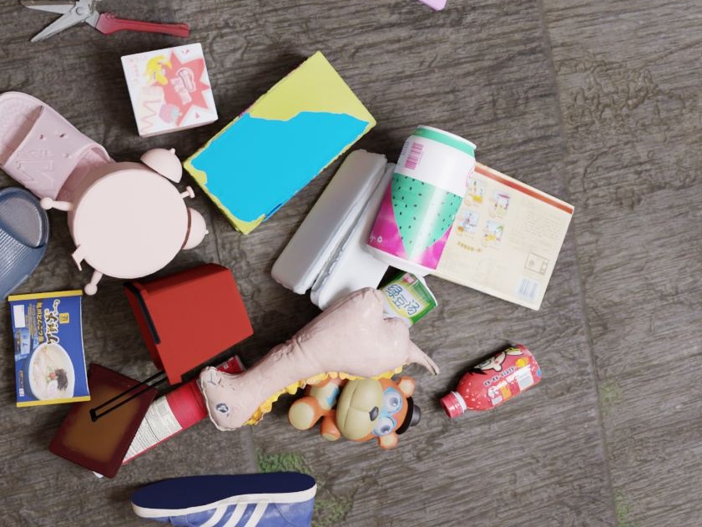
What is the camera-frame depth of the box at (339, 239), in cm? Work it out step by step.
Edge pixels: (385, 156), (292, 292)
Physical span across the line of sight ≈ 21.0 cm
Span in pixels = √((385 - 292)² + (292 - 156)²) = 165 px
Focal length ≈ 770 px
Depth = focal length × physical span / span in pixels = 770 × 21.0 / 165 = 98.0 cm
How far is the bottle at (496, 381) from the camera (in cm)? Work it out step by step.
Edge pixels: (444, 409), (534, 357)
Physical span across the line of sight ≈ 14.3 cm
Span in pixels = √((534 - 444)² + (409 - 357)²) = 104 px
Depth = focal length × physical span / span in pixels = 770 × 14.3 / 104 = 105.9 cm
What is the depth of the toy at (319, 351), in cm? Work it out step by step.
Edge pixels: (199, 386), (408, 328)
Physical span across the line of sight ≈ 26.2 cm
Span in pixels = √((408 - 199)² + (386 - 328)²) = 217 px
Depth = focal length × physical span / span in pixels = 770 × 26.2 / 217 = 93.0 cm
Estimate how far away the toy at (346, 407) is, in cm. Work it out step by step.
Edge pixels: (287, 414), (421, 411)
Physical span across the line of sight ≈ 17.5 cm
Span in pixels = √((421 - 287)² + (414 - 411)²) = 134 px
Depth = focal length × physical span / span in pixels = 770 × 17.5 / 134 = 100.6 cm
